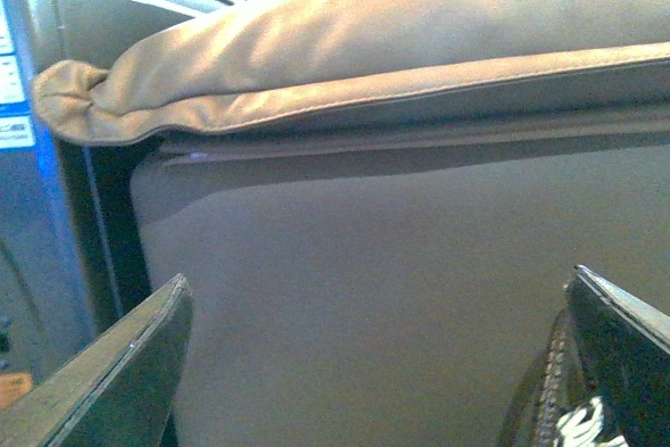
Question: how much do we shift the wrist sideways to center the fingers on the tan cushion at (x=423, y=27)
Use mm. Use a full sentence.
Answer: The side offset from the fingertips to the tan cushion at (x=423, y=27) works out to 44 millimetres right.

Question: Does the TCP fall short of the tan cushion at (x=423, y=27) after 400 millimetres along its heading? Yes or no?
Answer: no

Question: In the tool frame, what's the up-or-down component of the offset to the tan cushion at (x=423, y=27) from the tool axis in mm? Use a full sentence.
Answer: The gripper-frame vertical offset from the gripper line to the tan cushion at (x=423, y=27) comes out to 15 millimetres up.

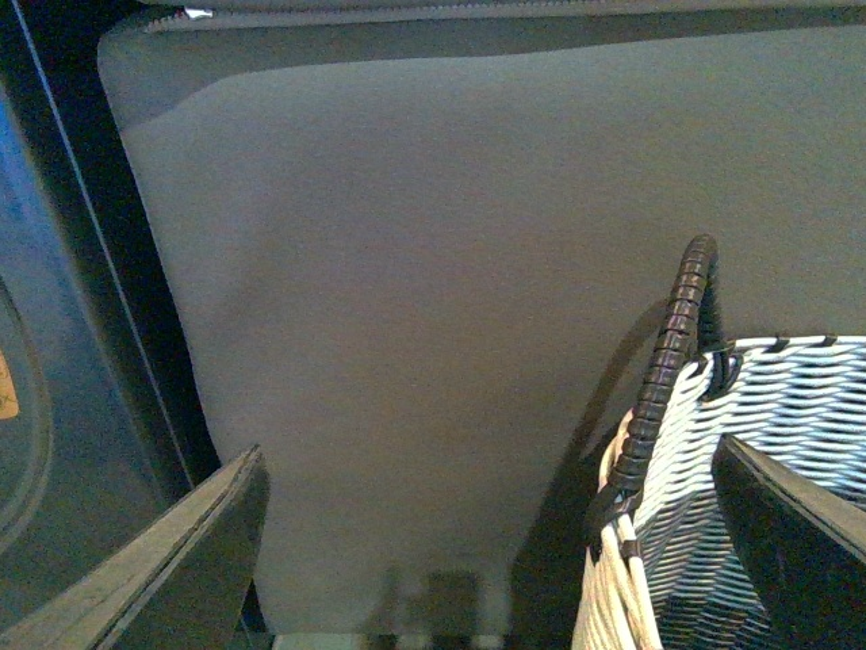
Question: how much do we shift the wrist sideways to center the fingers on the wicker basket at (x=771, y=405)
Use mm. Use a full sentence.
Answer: The side offset from the fingertips to the wicker basket at (x=771, y=405) works out to 196 millimetres right.

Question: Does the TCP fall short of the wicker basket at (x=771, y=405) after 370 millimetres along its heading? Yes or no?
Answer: no

